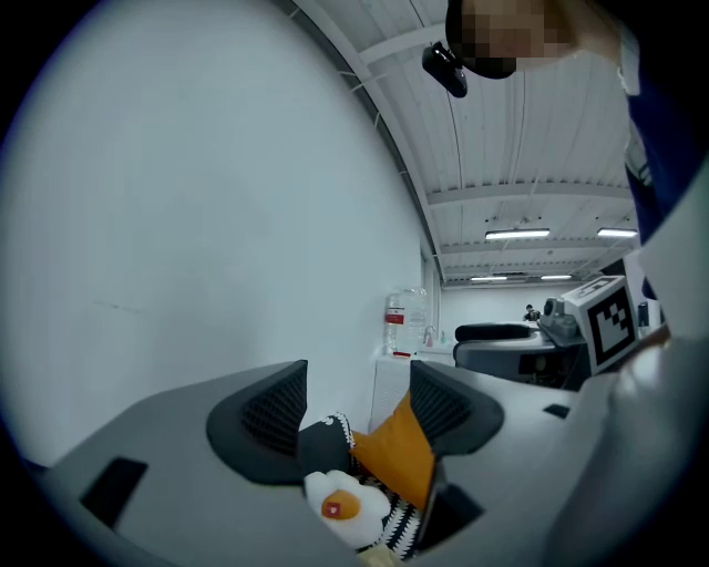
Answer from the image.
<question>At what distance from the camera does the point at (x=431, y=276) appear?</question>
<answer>About 3.590 meters</answer>
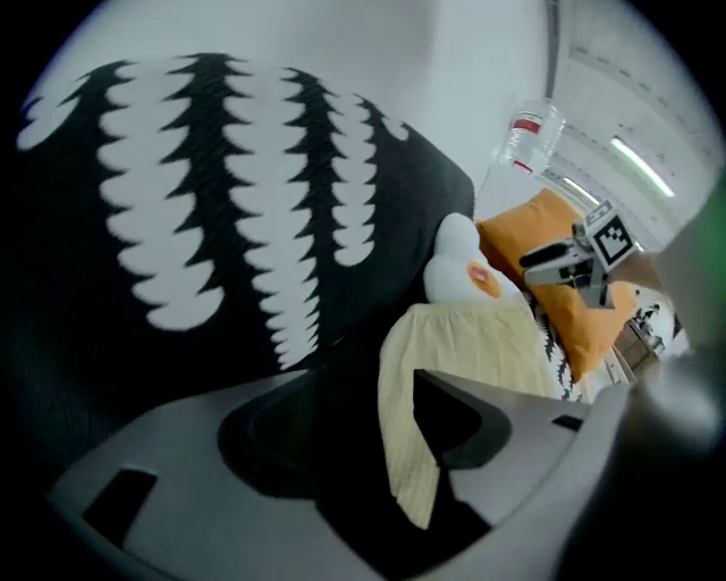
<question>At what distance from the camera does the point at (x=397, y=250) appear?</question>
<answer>About 0.207 meters</answer>
